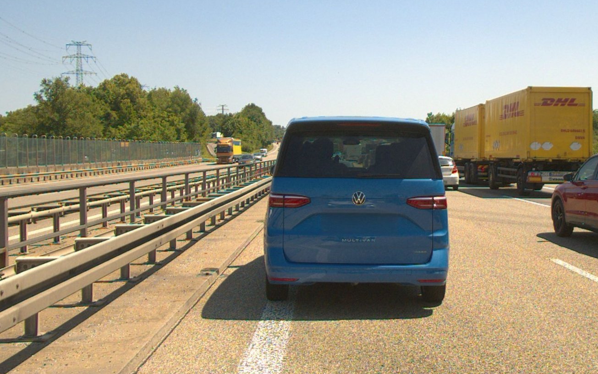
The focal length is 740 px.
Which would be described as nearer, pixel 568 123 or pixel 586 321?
pixel 586 321

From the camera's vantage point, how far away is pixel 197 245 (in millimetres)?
11941

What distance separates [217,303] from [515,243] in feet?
23.0

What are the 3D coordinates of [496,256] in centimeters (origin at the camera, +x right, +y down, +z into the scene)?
(302, 102, 1119)

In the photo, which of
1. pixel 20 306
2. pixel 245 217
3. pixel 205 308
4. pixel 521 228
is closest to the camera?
pixel 20 306

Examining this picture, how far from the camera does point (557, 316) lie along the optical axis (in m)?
7.07

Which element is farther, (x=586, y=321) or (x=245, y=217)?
(x=245, y=217)

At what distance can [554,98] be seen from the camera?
2772 cm

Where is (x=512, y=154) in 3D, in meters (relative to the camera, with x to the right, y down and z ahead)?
(8.82, -1.27, 29.95)

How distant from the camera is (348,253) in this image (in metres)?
7.06

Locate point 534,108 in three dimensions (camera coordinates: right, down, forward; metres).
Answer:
(9.01, -2.85, 27.75)

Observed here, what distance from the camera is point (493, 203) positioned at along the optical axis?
79.4ft

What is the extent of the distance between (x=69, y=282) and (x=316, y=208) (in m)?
2.38

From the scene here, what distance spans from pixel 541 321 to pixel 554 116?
22602mm

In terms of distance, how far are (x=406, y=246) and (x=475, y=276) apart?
105 inches

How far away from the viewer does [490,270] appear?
32.2 feet

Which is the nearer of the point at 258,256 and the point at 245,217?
the point at 258,256

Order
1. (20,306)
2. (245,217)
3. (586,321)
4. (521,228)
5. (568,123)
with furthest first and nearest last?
(568,123) > (245,217) > (521,228) > (586,321) > (20,306)

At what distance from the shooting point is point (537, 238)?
44.9ft

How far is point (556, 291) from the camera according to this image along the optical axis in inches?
327

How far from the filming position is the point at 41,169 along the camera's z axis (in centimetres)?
6362

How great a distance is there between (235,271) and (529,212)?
12495mm

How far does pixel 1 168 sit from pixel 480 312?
54253mm
